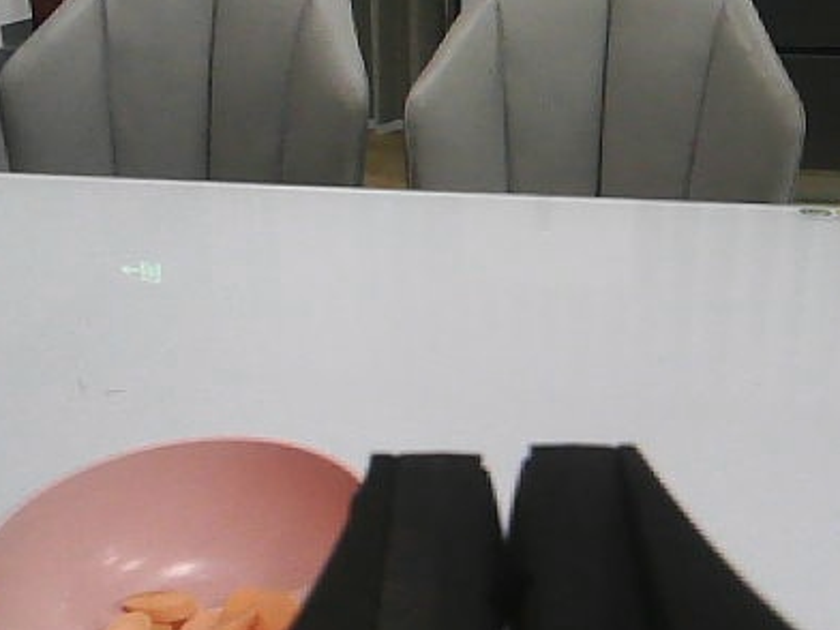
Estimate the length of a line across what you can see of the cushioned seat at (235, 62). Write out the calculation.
Actual size ≈ 43.9 cm
Opposite edges: (17, 53), (363, 68)
Size in the image = √((363 − 17)² + (68 − 53)²) = 346 px
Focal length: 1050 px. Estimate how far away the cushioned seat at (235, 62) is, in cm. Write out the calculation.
Depth = focal length × actual size / size in the image = 1050 × 43.9 / 346 = 133.2 cm
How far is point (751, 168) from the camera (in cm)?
123.6
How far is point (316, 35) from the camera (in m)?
1.35
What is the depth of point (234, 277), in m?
0.74
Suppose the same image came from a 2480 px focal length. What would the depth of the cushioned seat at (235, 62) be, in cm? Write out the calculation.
Depth = focal length × actual size / size in the image = 2480 × 43.9 / 346 = 314.7 cm
